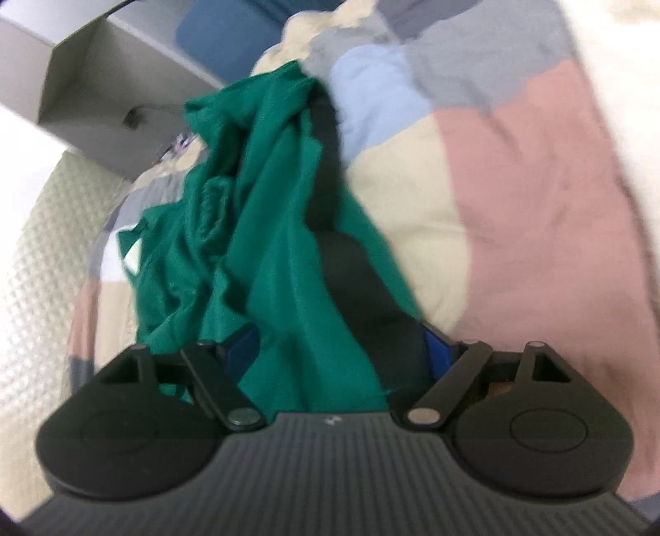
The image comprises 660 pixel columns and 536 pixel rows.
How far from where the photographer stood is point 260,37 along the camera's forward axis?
110.1 centimetres

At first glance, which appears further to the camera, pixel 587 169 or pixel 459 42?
pixel 459 42

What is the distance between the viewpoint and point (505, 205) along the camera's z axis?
0.433ft

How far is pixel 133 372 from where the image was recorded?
70 mm

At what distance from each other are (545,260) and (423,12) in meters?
0.33

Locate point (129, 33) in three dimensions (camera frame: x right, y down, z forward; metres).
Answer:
(-0.973, -1.068, 0.904)

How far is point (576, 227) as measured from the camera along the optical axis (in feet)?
0.33

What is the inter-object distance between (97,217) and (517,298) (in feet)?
4.62

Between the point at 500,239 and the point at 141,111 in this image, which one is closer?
the point at 500,239

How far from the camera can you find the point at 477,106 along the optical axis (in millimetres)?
166

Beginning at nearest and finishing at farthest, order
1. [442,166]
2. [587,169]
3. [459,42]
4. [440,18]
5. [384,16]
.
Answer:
1. [587,169]
2. [442,166]
3. [459,42]
4. [440,18]
5. [384,16]

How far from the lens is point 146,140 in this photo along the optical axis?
137.3 centimetres

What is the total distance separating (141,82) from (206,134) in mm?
1379

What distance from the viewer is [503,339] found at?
0.361 feet

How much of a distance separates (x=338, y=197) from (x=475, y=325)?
131 millimetres

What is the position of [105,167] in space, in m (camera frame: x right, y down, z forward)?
(-1.099, -0.430, 1.125)

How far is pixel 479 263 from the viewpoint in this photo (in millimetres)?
132
